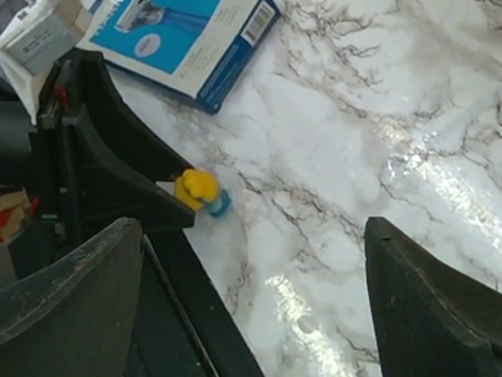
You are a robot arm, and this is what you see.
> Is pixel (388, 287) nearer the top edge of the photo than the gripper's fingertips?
No.
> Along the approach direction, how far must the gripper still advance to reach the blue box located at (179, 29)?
13.7 in ahead.
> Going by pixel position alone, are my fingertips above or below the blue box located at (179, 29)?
The fingertips appear below the blue box located at (179, 29) in the image.
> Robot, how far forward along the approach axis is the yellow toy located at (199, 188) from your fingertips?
Looks like 6.7 in.
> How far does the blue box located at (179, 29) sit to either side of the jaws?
3.1 in to the left, approximately.
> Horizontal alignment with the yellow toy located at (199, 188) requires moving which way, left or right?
Left, as far as I can tell.
